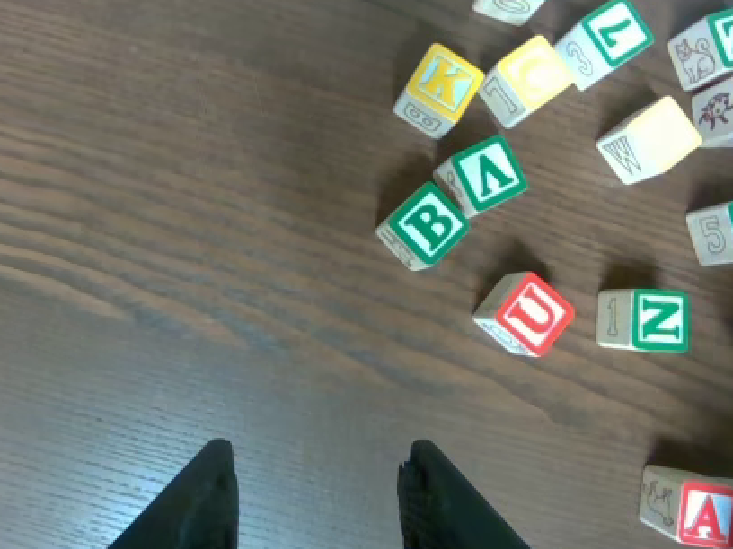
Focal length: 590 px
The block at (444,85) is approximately 3 centimetres in width.
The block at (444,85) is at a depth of 28 centimetres.
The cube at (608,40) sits 29 centimetres from the camera.
